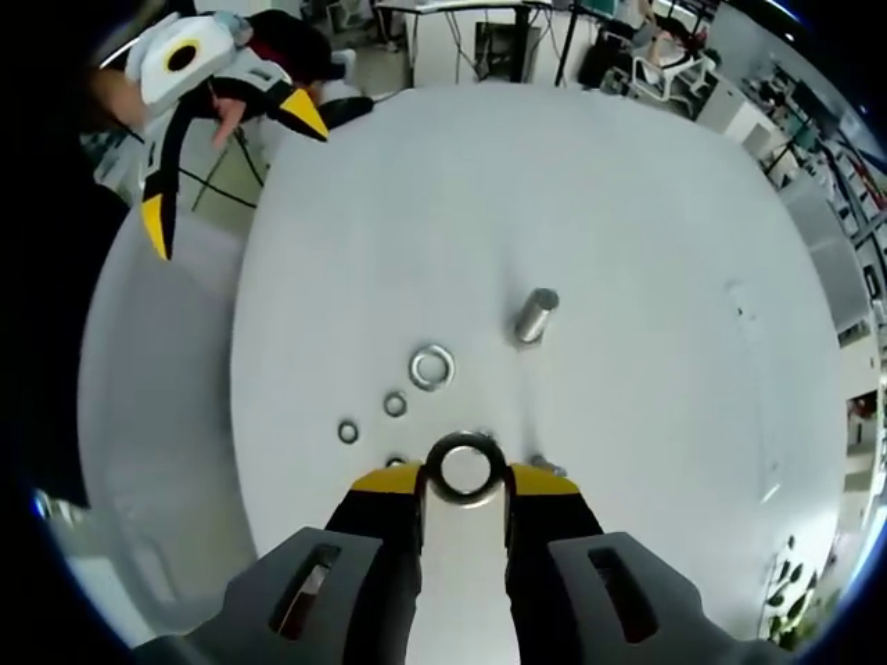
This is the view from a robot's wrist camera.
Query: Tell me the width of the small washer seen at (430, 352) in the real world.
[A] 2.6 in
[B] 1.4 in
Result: [B] 1.4 in
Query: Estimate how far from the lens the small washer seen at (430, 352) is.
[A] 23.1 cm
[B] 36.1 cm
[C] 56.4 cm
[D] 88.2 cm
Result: [A] 23.1 cm
